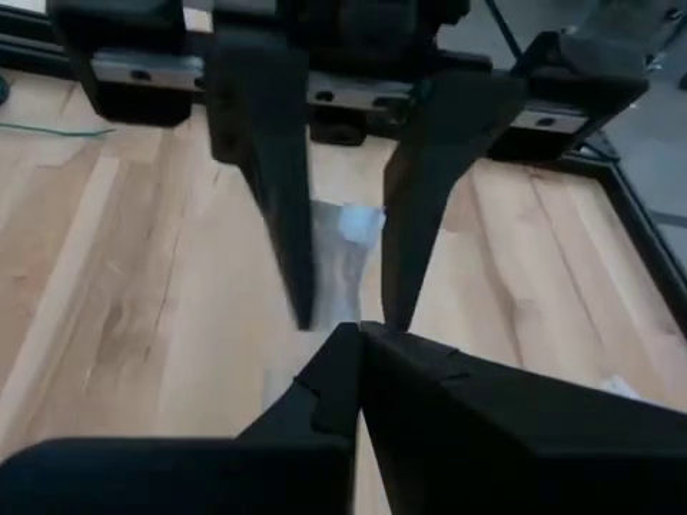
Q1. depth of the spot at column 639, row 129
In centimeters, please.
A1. 235.8

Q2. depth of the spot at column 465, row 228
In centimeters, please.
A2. 45.2

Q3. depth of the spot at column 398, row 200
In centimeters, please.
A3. 15.1

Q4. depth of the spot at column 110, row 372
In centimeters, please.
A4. 27.8

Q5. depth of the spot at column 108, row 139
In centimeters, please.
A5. 39.4

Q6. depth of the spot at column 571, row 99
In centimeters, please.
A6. 16.5

